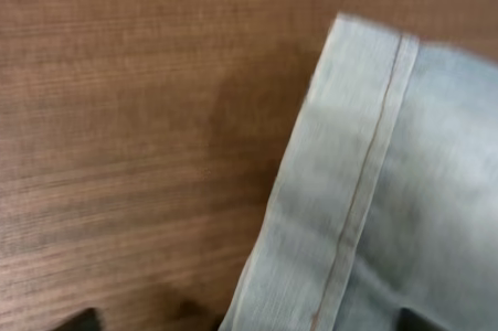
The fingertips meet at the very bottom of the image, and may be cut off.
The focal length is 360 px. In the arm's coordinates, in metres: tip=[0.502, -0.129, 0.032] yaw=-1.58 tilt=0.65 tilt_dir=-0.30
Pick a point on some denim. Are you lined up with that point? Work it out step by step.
Denim: at (435, 211)
Where the gripper would land, going straight down: (226, 307)
Offset right in the picture: about 0.081 m
Offset up in the picture: about 0.038 m
Picture right, in the arm's axes = (cos(yaw), sin(yaw)) = (cos(-1.58), sin(-1.58)) = (-0.009, -1.000)
Picture up, in the arm's axes = (-sin(yaw), cos(yaw)) = (1.000, -0.009)
Move = offset right * picture right + offset up * picture up = 0.081 * (-0.009, -1.000) + 0.038 * (1.000, -0.009) = (0.037, -0.081) m
Goal = tip + move = (0.502, -0.129) + (0.037, -0.081) = (0.539, -0.210) m
Length of the move = sqrt(0.037^2 + (-0.081)^2) = 0.089 m
Lined up (within 0.02 m)? 0.089 >= 0.02, so no
